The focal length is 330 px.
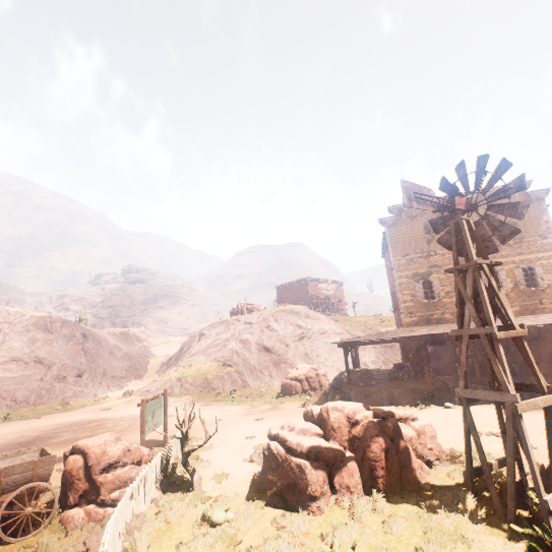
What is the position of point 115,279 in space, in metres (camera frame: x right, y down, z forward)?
(-38.86, 0.65, 79.33)

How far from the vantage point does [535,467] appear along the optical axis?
21.1ft

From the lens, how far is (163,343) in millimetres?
58519

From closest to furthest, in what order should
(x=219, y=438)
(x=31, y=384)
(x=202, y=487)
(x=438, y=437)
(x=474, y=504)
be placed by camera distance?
(x=474, y=504), (x=202, y=487), (x=438, y=437), (x=219, y=438), (x=31, y=384)

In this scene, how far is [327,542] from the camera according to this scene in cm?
660

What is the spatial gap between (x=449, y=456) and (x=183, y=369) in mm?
28459

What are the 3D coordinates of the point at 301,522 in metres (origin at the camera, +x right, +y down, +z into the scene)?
(0.55, 5.28, 7.29)

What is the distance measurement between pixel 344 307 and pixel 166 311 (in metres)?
37.1

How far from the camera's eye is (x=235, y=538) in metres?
6.97

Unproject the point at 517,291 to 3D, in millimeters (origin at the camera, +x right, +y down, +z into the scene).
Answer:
(15321, 949, 20502)

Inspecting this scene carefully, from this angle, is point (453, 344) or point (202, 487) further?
point (453, 344)

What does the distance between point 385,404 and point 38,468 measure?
1558 centimetres

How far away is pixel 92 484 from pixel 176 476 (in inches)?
99.5

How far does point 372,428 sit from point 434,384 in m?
11.5

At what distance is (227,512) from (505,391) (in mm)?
6829

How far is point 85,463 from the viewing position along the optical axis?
29.0 ft

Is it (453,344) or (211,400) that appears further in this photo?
(211,400)

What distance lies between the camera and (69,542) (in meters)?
7.48

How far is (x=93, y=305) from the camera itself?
68465 millimetres

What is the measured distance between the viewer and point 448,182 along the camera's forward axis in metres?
9.39

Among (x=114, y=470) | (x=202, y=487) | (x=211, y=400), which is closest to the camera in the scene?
(x=114, y=470)

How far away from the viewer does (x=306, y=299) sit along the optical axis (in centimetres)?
5567
